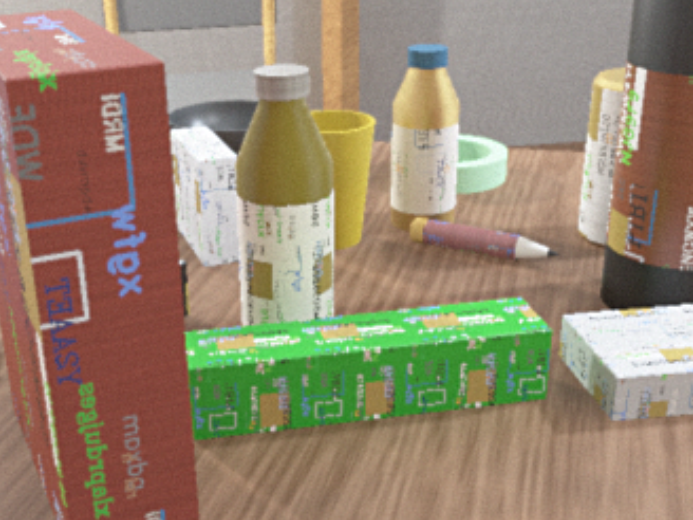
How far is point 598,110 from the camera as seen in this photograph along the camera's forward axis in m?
0.739

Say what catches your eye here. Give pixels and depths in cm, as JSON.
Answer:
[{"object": "bottle", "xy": [284, 206], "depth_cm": 55.3}, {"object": "marker", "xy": [476, 239], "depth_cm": 74.9}, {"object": "box", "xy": [664, 362], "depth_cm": 54.4}]

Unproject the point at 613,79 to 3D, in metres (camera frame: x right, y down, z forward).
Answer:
(0.186, -0.126, 0.734)

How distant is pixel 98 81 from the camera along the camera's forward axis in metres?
0.357

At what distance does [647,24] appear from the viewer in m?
0.599

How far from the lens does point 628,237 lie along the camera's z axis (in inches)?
25.26

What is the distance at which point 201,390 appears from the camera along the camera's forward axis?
0.509m

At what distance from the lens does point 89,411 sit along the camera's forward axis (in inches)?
15.71

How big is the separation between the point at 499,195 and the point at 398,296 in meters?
0.231

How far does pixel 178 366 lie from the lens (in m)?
0.411

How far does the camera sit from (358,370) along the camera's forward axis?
526mm

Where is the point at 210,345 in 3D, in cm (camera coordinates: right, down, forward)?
(-7.2, 4.5, 52.6)
